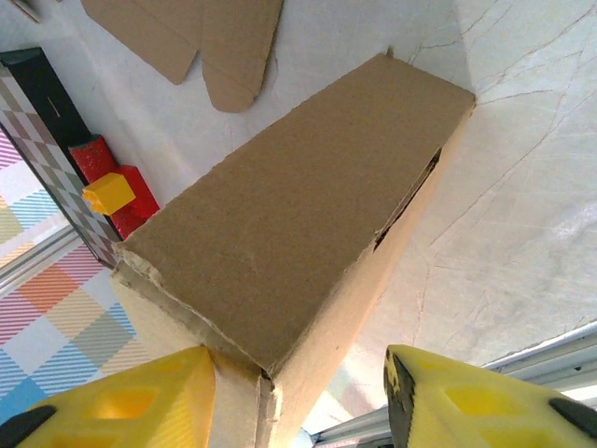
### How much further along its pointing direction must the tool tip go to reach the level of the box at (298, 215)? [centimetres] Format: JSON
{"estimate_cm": 3.0}

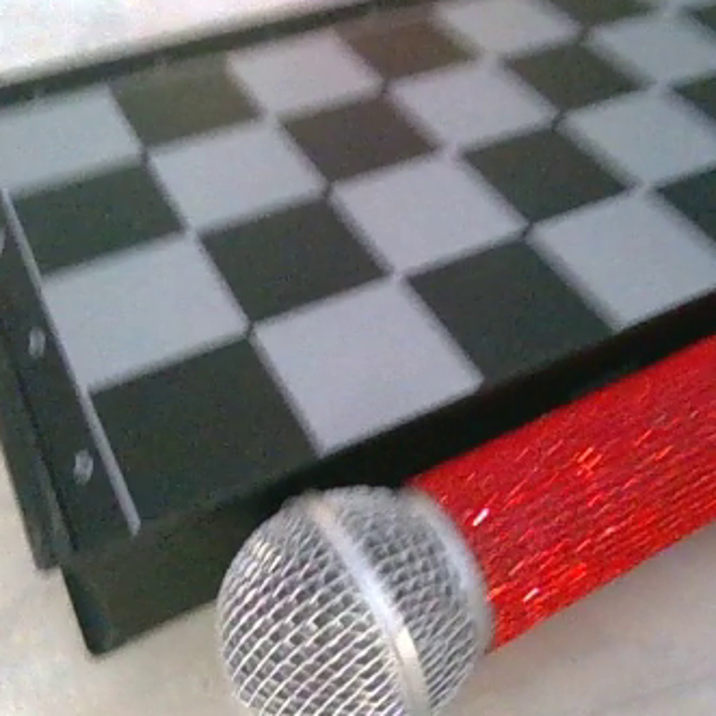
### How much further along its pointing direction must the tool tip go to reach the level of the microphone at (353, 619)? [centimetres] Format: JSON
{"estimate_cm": 4.4}

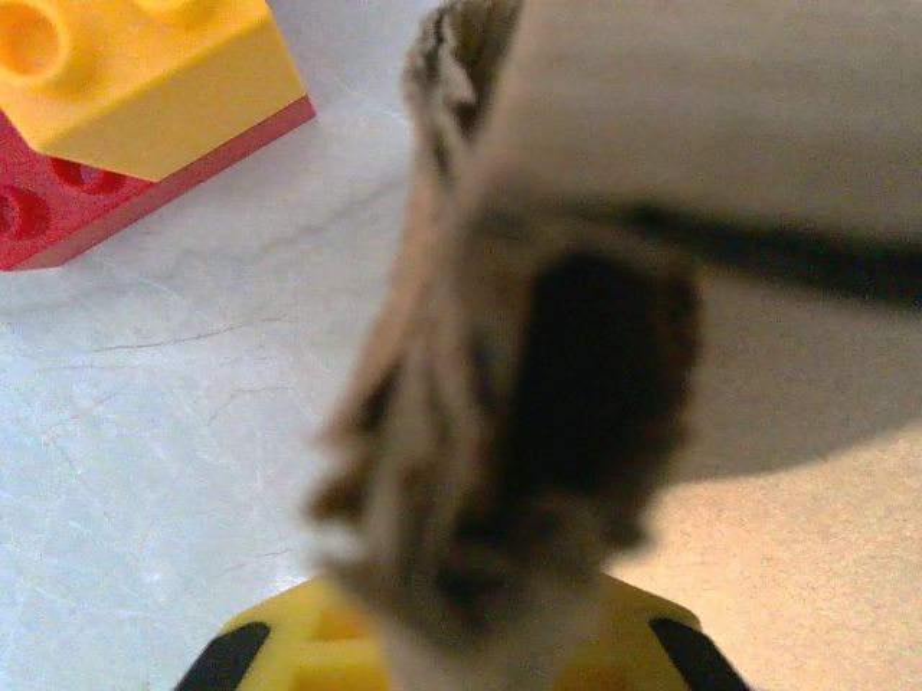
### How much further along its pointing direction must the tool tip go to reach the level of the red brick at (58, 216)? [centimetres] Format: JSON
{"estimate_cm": 3.2}

